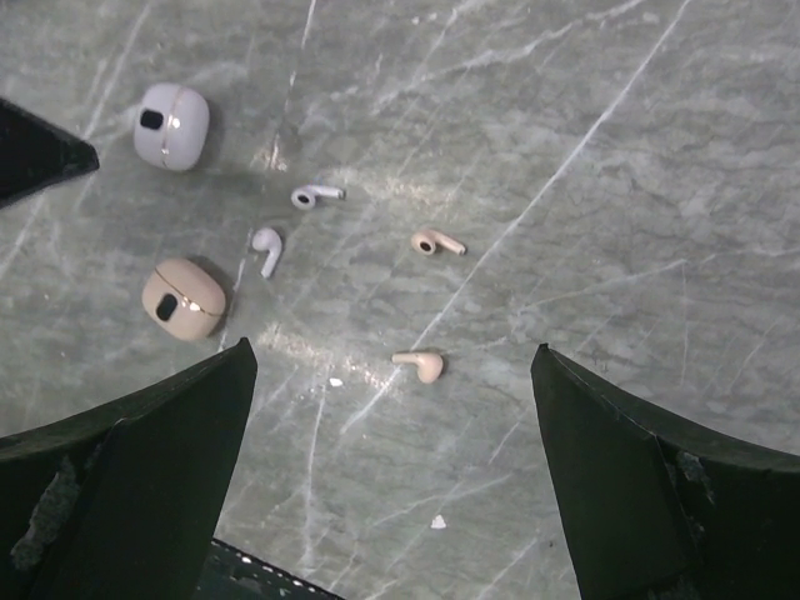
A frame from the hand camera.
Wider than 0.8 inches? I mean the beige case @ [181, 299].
Yes
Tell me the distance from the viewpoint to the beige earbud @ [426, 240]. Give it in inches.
About 11.1 inches
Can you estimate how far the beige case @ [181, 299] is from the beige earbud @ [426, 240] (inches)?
About 6.3 inches
